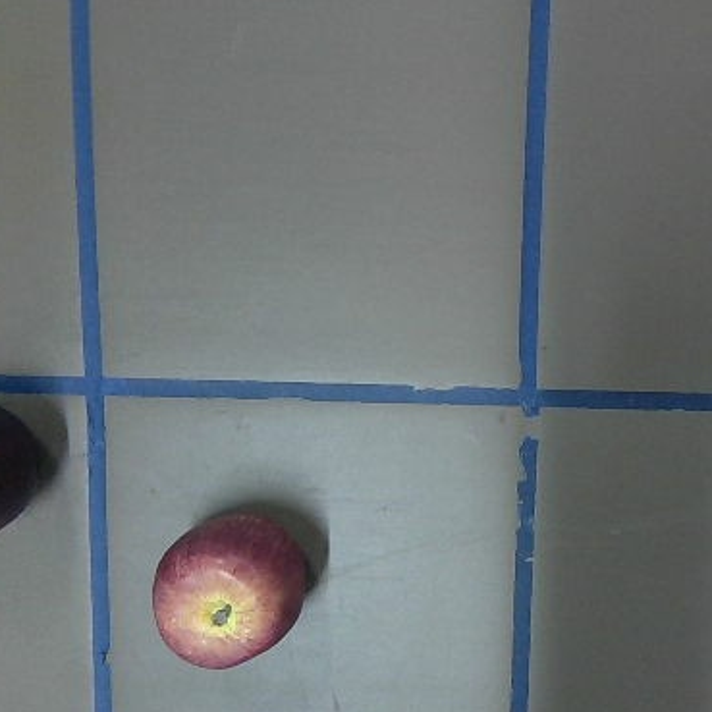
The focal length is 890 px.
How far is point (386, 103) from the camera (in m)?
0.467
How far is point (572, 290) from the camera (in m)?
0.478
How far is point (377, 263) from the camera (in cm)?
47.9
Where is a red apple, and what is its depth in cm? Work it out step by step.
Location: (230, 579)
Edge pixels: (156, 626), (301, 553)
Apparent size = √((301 − 156)² + (626 − 553)²) = 162 px
Actual size ≈ 8.0 cm
Distance from the camera = focal length × actual size ÷ apparent size = 890 × 8.0 ÷ 162 = 44.0 cm
